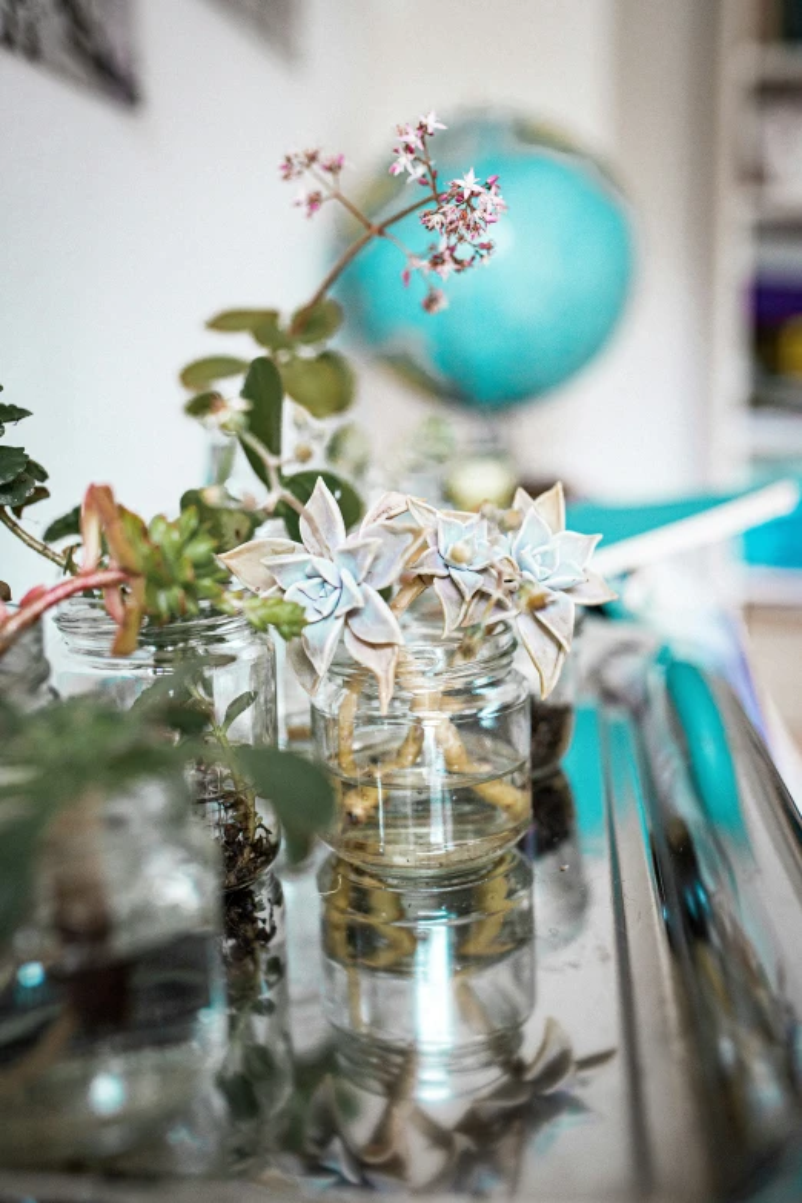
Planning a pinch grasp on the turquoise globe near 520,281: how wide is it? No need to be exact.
0.24 metres
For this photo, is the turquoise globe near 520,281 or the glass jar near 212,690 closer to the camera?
the glass jar
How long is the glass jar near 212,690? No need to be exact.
0.11 metres
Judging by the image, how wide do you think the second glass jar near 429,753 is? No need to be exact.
0.08 metres
